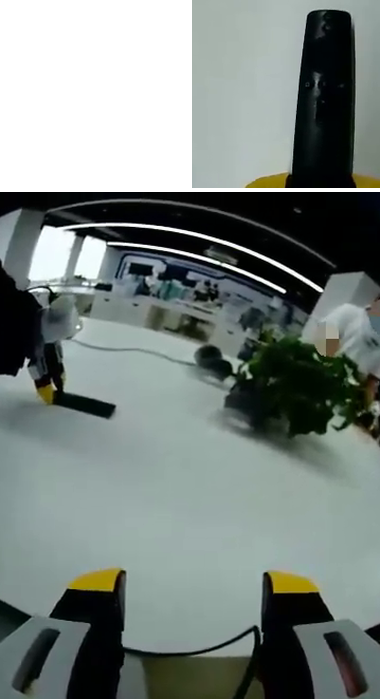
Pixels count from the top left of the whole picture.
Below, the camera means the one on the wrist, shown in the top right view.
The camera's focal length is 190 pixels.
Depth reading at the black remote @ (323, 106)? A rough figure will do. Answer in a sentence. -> The camera is separated from the black remote @ (323, 106) by 117 millimeters.
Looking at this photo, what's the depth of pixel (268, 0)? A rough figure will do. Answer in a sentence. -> Along the camera's viewing axis, pixel (268, 0) is 179 millimeters out.
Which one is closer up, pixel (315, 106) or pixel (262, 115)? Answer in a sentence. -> Measured from the camera, the closer of pixel (315, 106) and pixel (262, 115) is pixel (315, 106).
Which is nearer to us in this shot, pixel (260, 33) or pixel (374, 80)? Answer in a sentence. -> Looking at pixel (260, 33) and pixel (374, 80), the camera sits closer to pixel (374, 80).
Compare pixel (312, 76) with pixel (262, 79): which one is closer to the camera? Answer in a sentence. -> In this photo, of pixel (312, 76) and pixel (262, 79), the one closer to the camera is pixel (312, 76).
